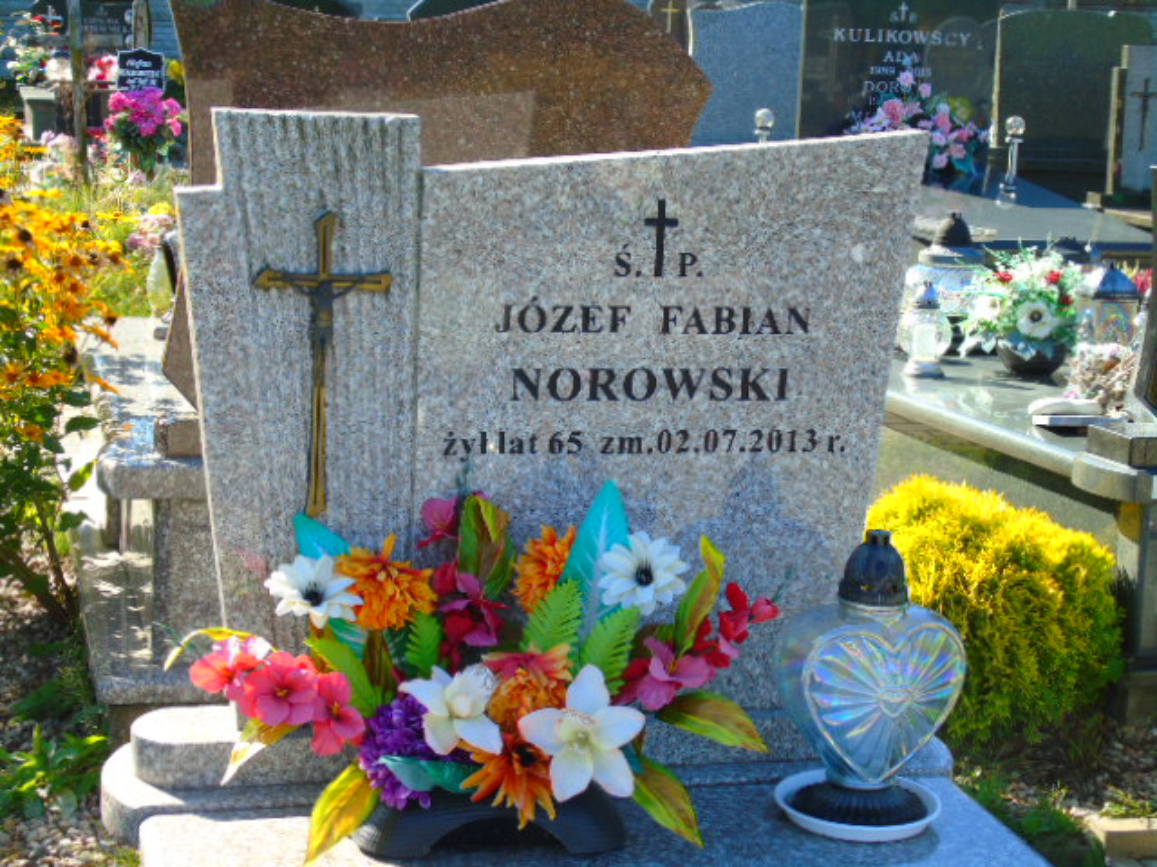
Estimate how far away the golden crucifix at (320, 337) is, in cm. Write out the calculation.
Edges: (380, 270), (308, 516)
True size ≈ 27.7 cm
Apparent size = √((380 − 308)² + (516 − 270)²) = 256 px
Focal length ≈ 2070 px
Depth = focal length × true size / apparent size = 2070 × 27.7 / 256 = 224.0 cm
